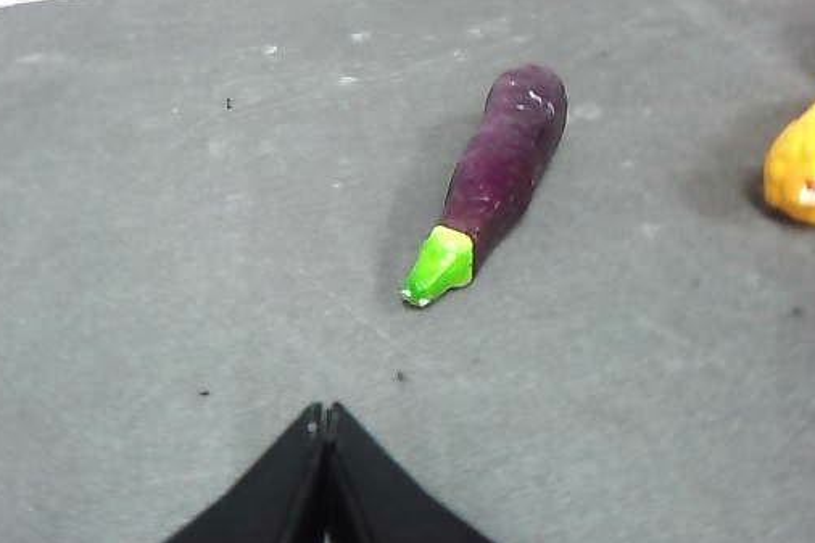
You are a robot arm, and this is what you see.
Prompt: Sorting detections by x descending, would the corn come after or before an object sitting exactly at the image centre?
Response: before

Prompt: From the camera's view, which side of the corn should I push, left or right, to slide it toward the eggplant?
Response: right

